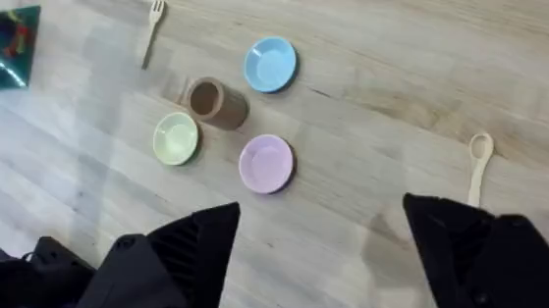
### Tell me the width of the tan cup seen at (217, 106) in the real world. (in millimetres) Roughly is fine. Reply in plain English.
The tan cup seen at (217, 106): about 54 millimeters.

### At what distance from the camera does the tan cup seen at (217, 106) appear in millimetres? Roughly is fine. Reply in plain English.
Depth: 454 millimeters.

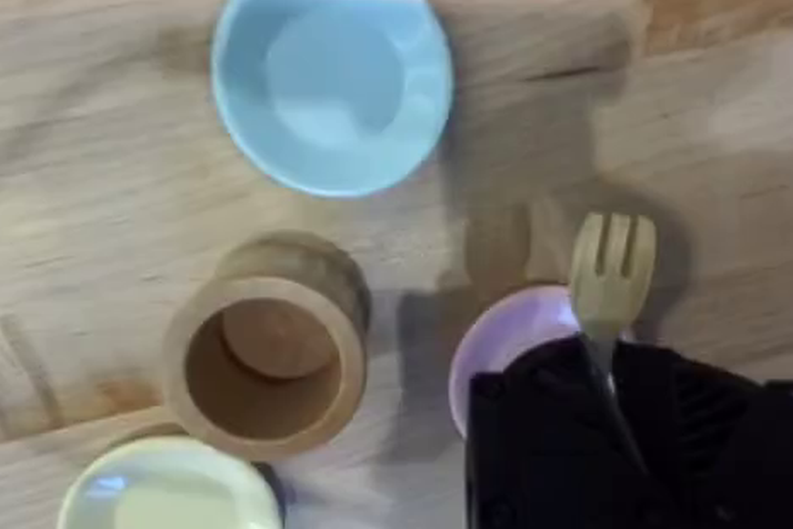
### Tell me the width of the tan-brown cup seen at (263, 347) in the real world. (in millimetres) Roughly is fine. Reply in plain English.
The tan-brown cup seen at (263, 347): about 55 millimeters.

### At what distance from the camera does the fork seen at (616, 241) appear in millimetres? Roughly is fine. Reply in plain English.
Depth: 189 millimeters.

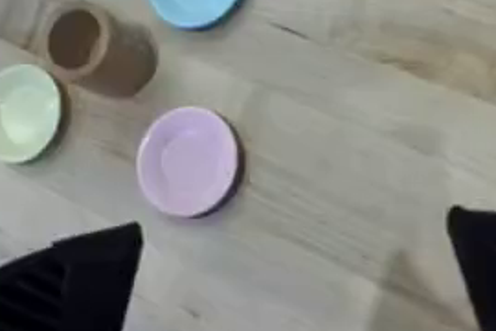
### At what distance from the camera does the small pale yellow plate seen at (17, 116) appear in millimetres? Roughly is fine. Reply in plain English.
Depth: 538 millimeters.

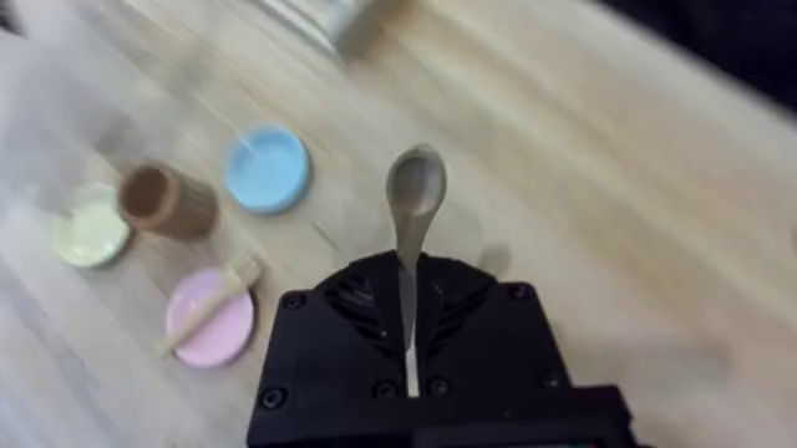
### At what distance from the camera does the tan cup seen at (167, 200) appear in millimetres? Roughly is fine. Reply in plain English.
Depth: 371 millimeters.

